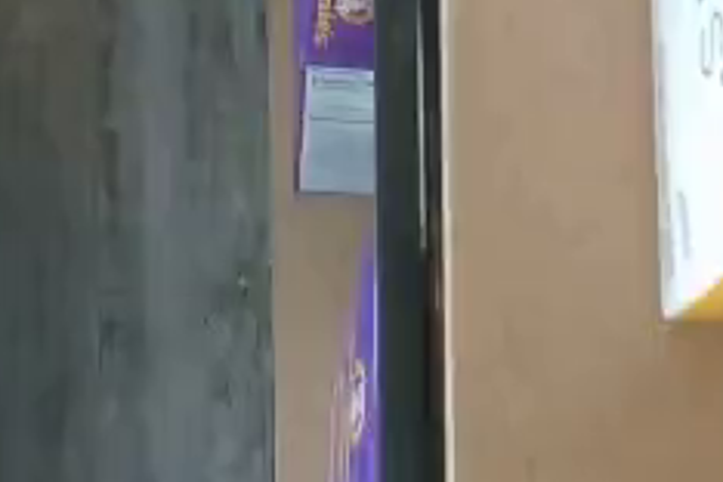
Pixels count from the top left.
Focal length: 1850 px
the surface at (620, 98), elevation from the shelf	0.0 centimeters
